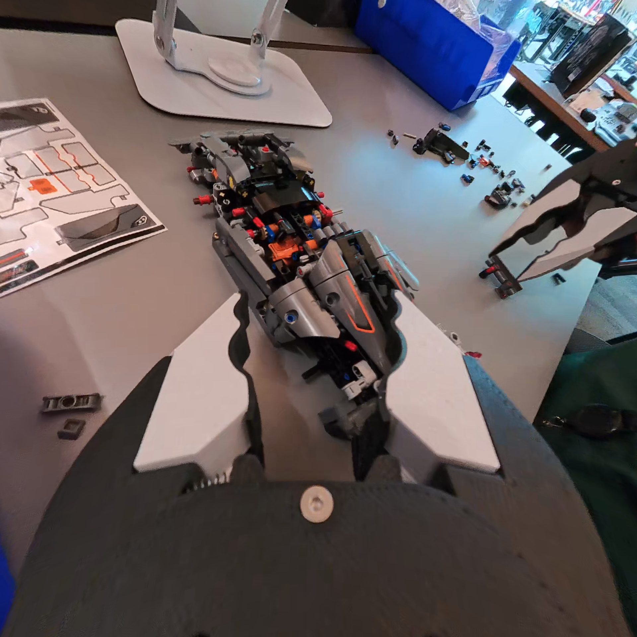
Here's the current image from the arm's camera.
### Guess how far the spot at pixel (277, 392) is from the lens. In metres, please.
about 0.182 metres

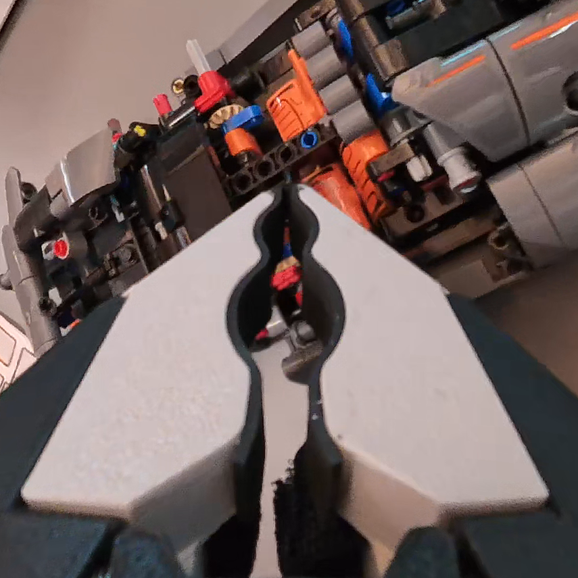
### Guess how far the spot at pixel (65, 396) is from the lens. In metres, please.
about 0.078 metres

